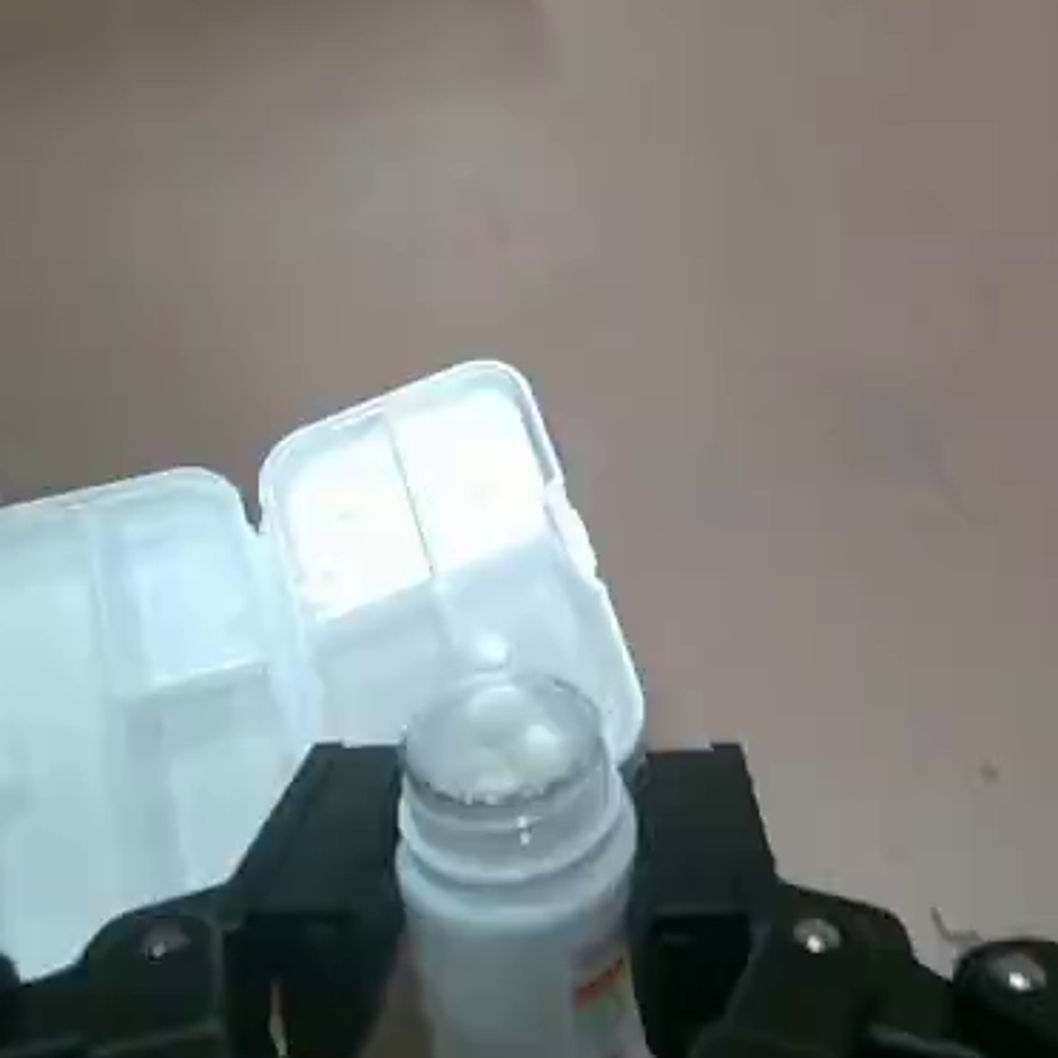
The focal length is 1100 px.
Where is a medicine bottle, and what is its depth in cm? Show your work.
Position in the image: (507, 968)
Opposite edges: (399, 880), (632, 874)
Apparent size = sqrt((632 - 399)^2 + (880 - 874)^2) = 233 px
Physical size: about 2.6 cm
Distance = focal length * physical size / apparent size = 1100 * 2.6 / 233 = 12.3 cm
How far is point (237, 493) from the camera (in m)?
0.279
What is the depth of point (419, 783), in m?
0.120
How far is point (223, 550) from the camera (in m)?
0.274
